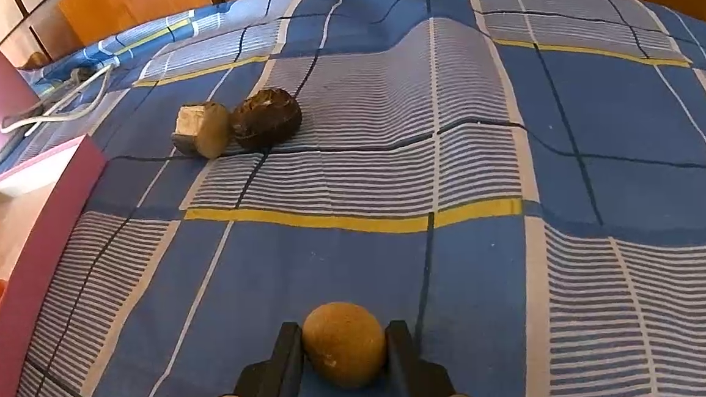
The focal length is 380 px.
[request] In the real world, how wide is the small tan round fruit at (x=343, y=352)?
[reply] 1.0 inches.
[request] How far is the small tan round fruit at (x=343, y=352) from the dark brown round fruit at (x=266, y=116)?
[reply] 5.5 inches.
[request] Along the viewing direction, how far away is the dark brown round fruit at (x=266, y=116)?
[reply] 7.7 inches.
